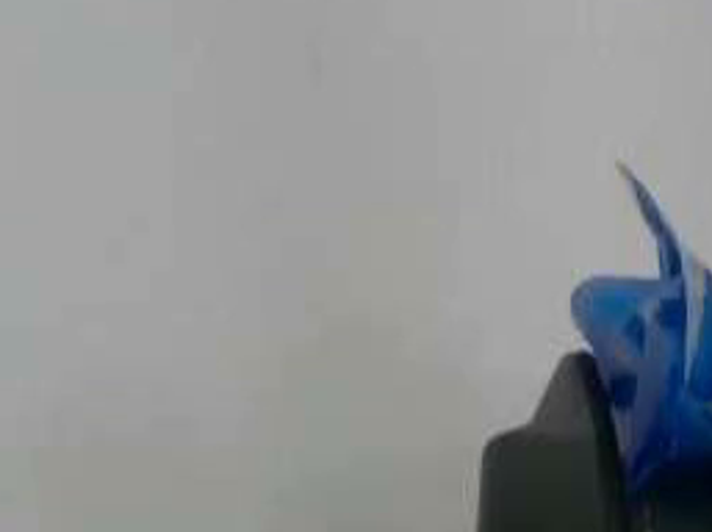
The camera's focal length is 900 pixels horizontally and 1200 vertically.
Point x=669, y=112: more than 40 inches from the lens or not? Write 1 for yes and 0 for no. 0
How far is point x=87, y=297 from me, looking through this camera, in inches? 16.2 inches.
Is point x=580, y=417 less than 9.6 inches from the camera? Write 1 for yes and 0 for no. 1
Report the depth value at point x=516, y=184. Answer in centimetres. 40.6 centimetres.
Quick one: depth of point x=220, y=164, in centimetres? 40.2 centimetres.
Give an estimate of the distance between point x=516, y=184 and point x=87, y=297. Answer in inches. 7.4 inches.
